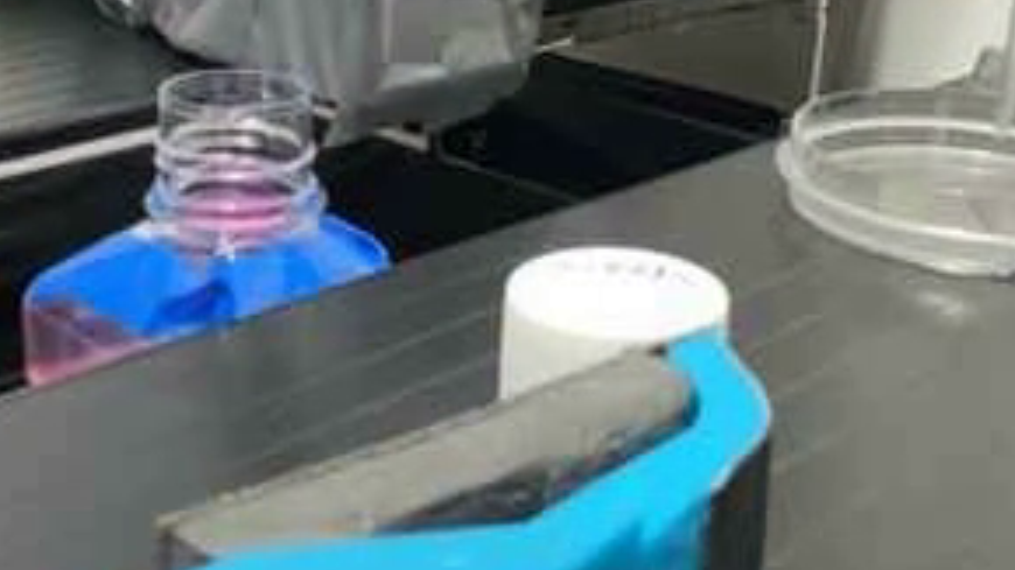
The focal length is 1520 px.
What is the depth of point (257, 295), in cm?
31.9
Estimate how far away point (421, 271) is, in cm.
33.3
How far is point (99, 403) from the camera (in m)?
0.269
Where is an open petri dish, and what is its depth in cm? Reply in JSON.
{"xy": [978, 187], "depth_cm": 40.1}
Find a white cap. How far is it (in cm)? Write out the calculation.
Location: (617, 316)
Edges: (501, 333), (709, 271)
Span in the image = √((709 − 501)² + (333 − 271)²) = 217 px
Real span ≈ 3.9 cm
Depth = focal length × real span ÷ span in the image = 1520 × 3.9 ÷ 217 = 27.3 cm
